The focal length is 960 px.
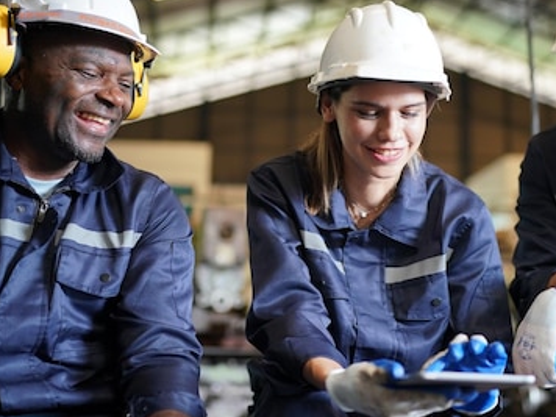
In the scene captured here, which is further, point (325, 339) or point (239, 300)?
point (239, 300)

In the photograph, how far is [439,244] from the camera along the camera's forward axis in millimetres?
2256

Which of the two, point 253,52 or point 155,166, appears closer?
point 155,166

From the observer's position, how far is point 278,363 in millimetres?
2114

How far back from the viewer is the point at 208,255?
5.40m

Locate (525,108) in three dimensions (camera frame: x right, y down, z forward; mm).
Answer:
(5506, -2224, 20979)

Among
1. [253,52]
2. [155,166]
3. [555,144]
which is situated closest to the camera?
[555,144]

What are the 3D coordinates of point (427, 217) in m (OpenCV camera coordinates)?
(0.36, 0.02, 2.31)

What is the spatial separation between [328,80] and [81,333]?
33.2 inches

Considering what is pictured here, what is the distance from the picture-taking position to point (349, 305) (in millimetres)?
2240

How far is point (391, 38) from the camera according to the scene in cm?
231

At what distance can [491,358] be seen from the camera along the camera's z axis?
1.82 m

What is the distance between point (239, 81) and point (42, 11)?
61.7 ft

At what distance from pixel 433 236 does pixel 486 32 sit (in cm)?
1796

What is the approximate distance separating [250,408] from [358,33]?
3.11 feet

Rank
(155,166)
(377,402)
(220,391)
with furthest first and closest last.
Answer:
(155,166) → (220,391) → (377,402)

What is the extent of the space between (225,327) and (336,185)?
118 inches

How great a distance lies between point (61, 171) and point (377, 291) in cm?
78

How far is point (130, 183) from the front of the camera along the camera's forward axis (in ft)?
6.96

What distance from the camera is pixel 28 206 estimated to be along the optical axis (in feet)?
6.61

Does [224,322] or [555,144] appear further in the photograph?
[224,322]

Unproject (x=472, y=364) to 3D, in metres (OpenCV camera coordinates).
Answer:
(0.37, 0.30, 1.83)

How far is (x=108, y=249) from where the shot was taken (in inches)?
79.8
